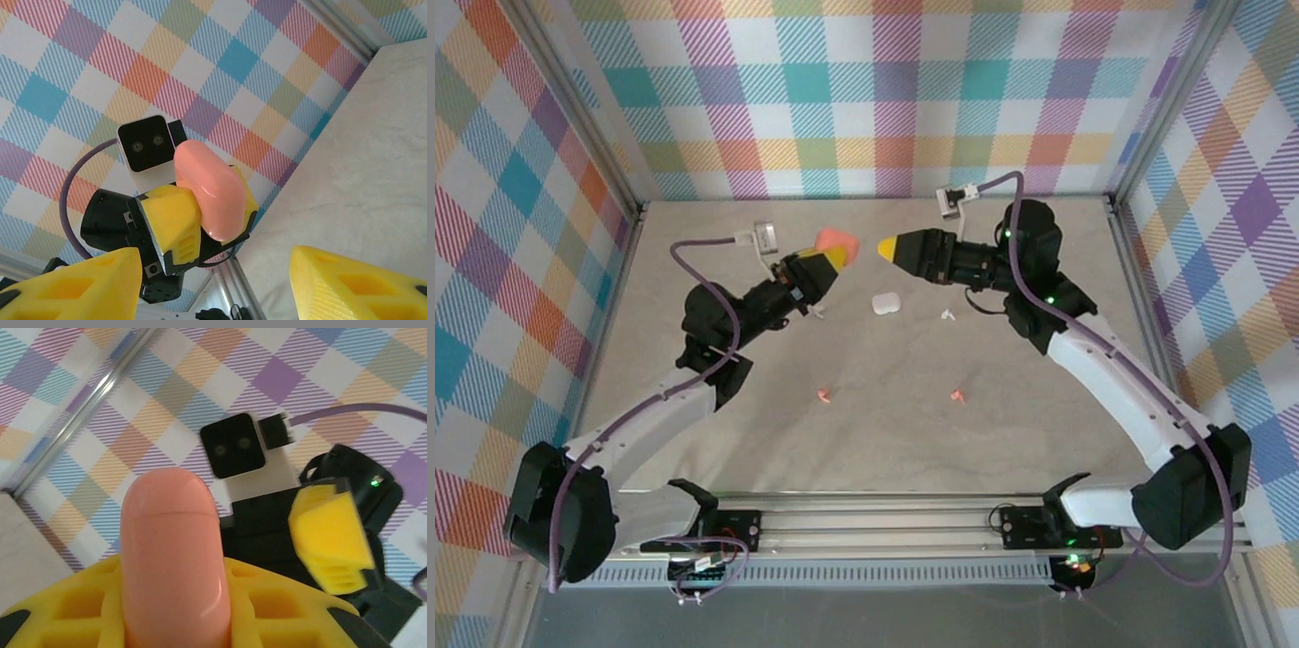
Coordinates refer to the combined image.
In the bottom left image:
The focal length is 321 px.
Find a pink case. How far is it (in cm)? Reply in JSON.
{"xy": [171, 559], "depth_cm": 6.0}
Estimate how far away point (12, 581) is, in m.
0.579
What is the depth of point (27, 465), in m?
0.852
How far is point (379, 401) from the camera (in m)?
0.700
